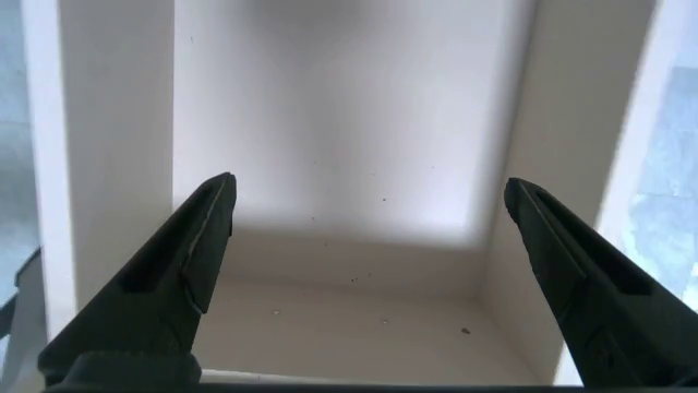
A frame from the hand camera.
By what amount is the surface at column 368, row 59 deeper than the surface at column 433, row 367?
2.0 in

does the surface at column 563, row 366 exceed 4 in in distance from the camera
yes

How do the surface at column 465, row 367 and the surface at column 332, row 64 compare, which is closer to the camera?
the surface at column 465, row 367

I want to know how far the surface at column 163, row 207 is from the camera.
11.7 in

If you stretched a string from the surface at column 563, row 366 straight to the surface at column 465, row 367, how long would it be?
2.5 in

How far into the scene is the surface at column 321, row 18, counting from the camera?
11.6 in

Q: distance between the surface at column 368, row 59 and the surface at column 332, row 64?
1.2 in

